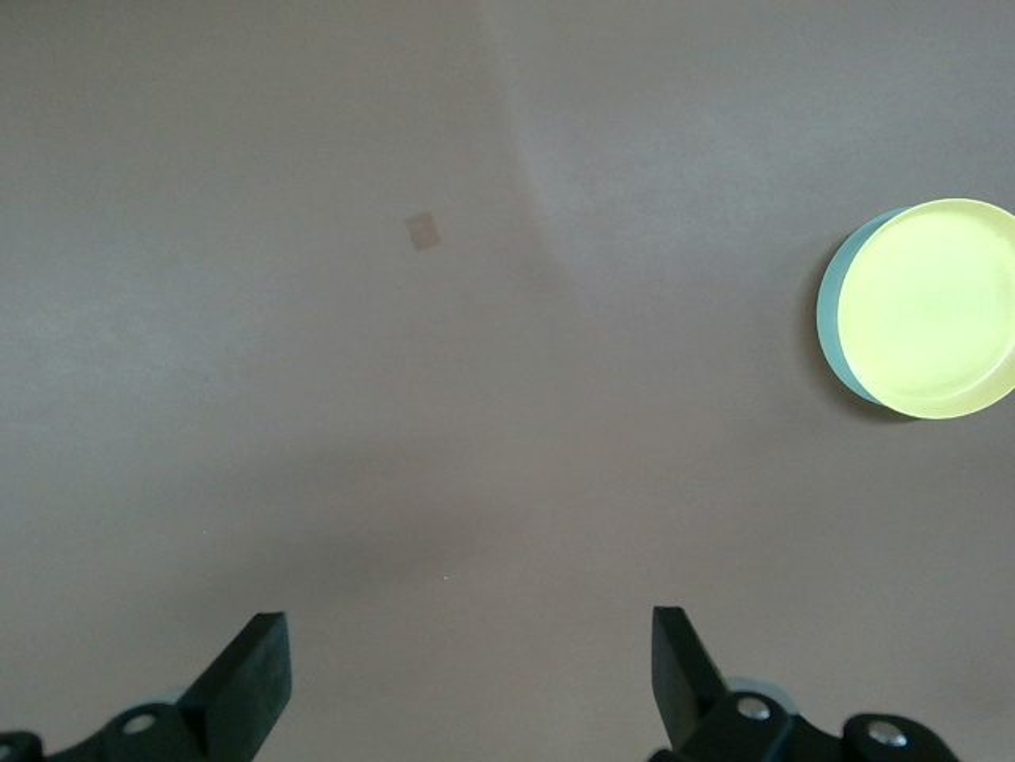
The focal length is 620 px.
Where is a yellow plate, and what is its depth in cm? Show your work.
Pixel: (928, 286)
Opposite edges: (926, 203), (926, 416)
Apparent size = 416 - 203 = 213 px
Real size ≈ 18.6 cm
Depth = focal length × real size / apparent size = 620 × 18.6 / 213 = 54.1 cm
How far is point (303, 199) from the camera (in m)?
0.533
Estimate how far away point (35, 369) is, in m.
0.549
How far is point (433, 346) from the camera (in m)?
0.549
